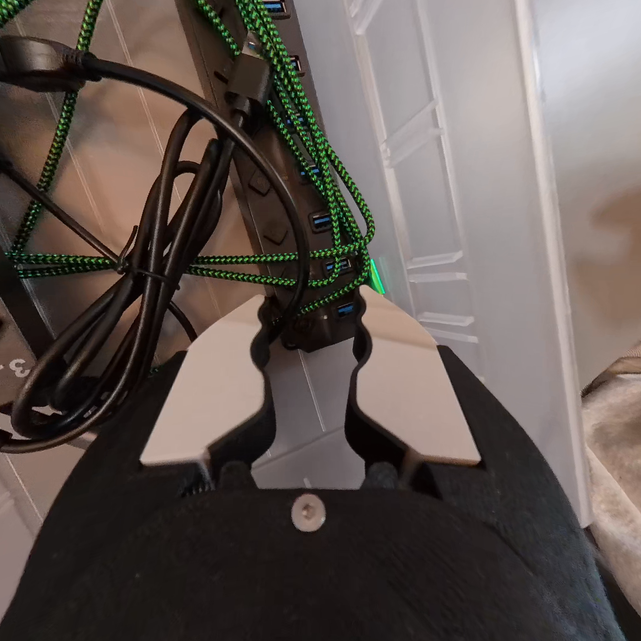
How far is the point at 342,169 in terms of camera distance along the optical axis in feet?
0.380

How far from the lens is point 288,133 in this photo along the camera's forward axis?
0.118 meters

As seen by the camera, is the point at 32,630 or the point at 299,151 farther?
the point at 299,151

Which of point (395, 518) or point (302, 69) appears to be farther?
point (302, 69)

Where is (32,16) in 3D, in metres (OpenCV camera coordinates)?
(-0.116, -0.123, 0.110)

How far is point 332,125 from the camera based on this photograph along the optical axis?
0.475 feet

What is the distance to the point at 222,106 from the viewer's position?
0.109 meters

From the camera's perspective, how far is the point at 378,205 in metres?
0.133

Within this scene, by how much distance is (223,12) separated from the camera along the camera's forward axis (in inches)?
4.04

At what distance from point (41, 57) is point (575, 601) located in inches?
7.08

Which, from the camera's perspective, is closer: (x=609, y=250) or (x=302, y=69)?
(x=302, y=69)

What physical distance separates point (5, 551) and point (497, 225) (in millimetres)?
239

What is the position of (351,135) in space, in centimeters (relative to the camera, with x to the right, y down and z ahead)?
(1.4, -8.7, 13.4)

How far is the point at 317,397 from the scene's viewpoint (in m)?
0.169

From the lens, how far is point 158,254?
93mm

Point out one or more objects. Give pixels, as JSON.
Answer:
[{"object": "black hub", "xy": [267, 183]}]

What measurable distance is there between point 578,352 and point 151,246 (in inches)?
12.25

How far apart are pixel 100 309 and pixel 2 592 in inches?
5.97
